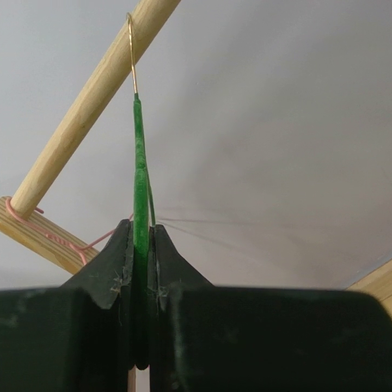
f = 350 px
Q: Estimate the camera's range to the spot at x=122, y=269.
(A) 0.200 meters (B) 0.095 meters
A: (B)
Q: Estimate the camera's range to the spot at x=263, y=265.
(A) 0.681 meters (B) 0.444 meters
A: (A)
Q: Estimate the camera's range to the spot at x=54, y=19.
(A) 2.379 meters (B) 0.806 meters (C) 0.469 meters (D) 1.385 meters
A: (C)
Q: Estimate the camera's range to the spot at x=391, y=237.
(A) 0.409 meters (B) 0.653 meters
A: (B)
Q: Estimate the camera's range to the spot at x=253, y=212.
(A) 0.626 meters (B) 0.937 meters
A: (A)
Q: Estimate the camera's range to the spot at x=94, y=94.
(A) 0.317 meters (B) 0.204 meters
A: (A)
